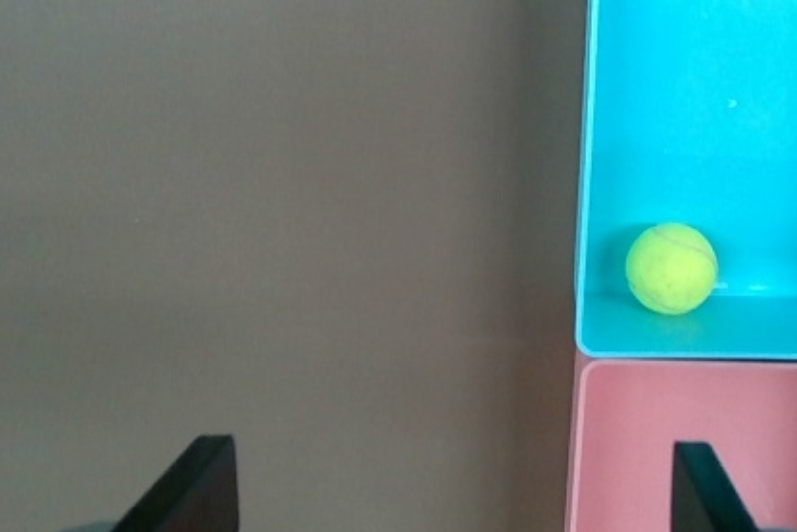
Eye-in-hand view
Query: Do we move right or left to line up with the fuzzy yellow-green tennis ball @ (673, 262)? Answer in a sentence.
Result: The fuzzy yellow-green tennis ball @ (673, 262) is positioned to the gripper's right.
Query: How much reach is still needed along the approach axis to get level with the fuzzy yellow-green tennis ball @ (673, 262)? A rough figure will do. Answer in a sentence.
Result: The along-axis distance from the fingertips to the fuzzy yellow-green tennis ball @ (673, 262) works out to 37 centimeters.
